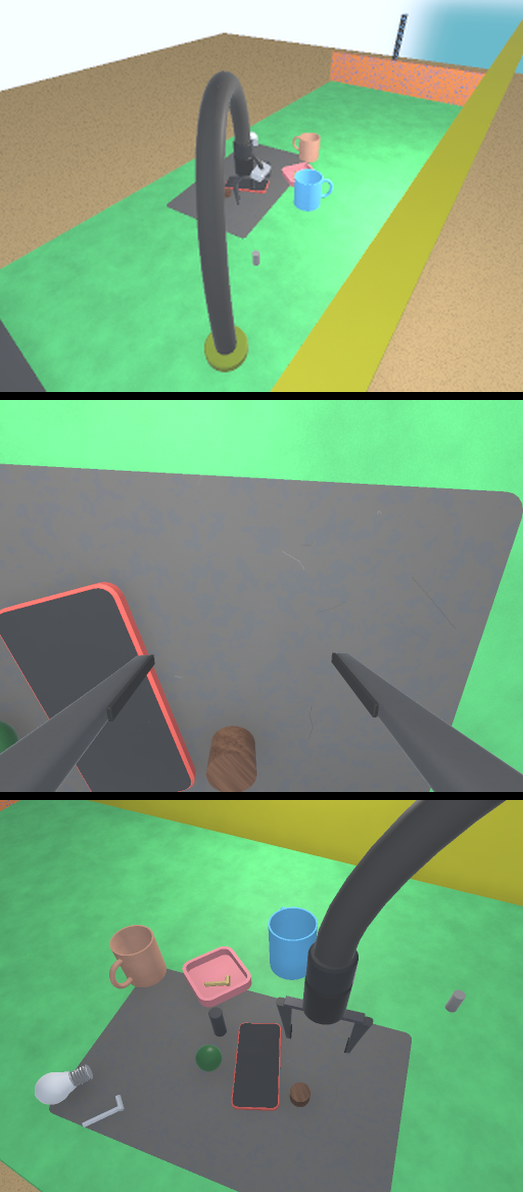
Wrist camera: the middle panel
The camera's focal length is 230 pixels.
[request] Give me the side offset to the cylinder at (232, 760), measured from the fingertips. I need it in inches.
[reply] 0.3 left
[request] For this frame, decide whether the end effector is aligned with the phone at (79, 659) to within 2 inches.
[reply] no
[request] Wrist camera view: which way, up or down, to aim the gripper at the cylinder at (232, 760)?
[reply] down
